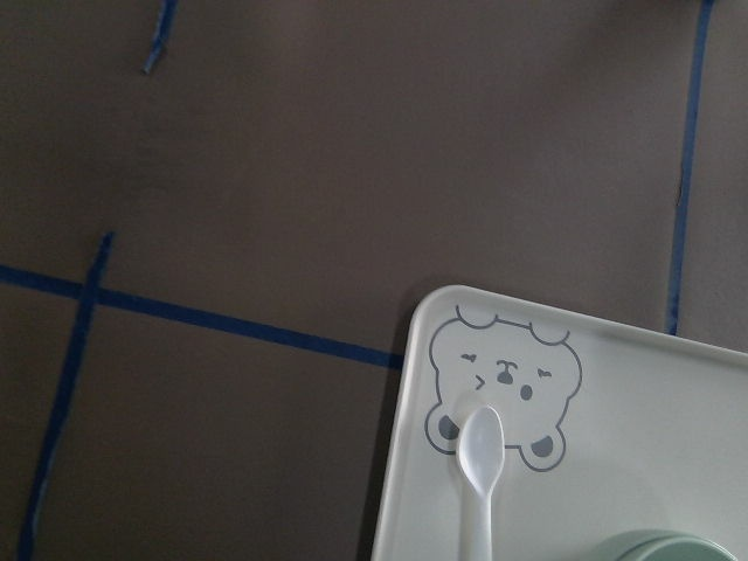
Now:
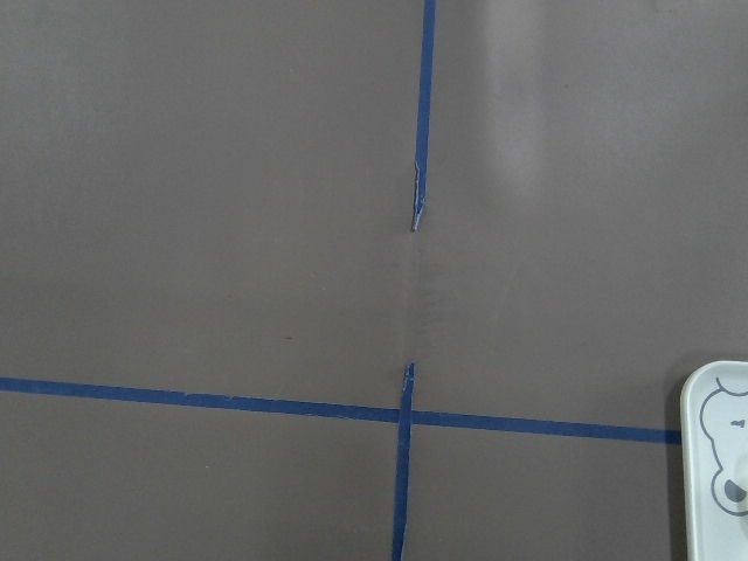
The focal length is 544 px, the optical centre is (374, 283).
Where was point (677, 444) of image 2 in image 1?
[399, 369]
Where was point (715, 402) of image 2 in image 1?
[450, 331]
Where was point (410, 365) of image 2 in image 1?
[108, 234]
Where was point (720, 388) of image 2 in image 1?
[458, 317]
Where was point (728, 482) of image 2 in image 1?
[444, 417]
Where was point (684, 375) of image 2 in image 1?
[422, 295]
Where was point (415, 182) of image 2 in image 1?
[161, 16]
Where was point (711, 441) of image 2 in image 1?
[436, 371]
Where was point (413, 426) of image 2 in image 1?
[97, 305]
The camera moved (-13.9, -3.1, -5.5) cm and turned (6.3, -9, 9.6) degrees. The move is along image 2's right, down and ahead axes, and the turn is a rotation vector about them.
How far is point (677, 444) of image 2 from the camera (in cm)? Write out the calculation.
In image 1: (399, 369)
Lens distortion: small
Without the rotation = (399, 369) rotated by (-6.3, 9, -9.6) degrees = (507, 421)
Disparity in x = 507 − 677 = -170 px
Pixels from centre = 507 − 374 = 133 px
Depth = (focal length × move right − pixels from centre × move ahead) ÷ disparity = (544 × (-13.9) − 133 × (-5.5)) ÷ (-170) = (-7561.6 − (-731.5)) ÷ (-170) = -6830.1 ÷ (-170) = 40.2 cm
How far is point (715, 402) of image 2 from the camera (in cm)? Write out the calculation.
In image 1: (450, 331)
Lens distortion: small
Without the rotation = (450, 331) rotated by (-6.3, 9, -9.6) degrees = (554, 373)
Disparity in x = 554 − 715 = -161 px
Pixels from centre = 554 − 374 = 180 px
Depth = (focal length × move right − pixels from centre × move ahead) ÷ disparity = (544 × (-13.9) − 180 × (-5.5)) ÷ (-161) = (-7561.6 − (-990)) ÷ (-161) = -6571.6 ÷ (-161) = 40.8 cm
